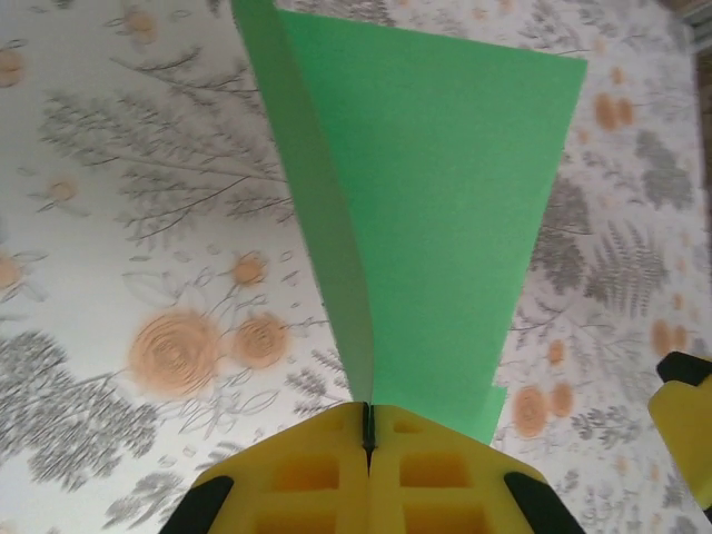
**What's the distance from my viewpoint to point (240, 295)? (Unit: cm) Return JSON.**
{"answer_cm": 22.7}

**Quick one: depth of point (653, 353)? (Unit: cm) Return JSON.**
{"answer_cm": 43.5}

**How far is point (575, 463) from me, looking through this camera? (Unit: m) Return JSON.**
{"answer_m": 0.354}

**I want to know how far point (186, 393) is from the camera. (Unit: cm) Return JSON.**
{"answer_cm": 20.8}

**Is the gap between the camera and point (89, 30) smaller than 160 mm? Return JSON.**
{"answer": false}

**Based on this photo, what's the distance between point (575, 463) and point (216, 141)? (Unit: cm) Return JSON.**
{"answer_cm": 36.4}

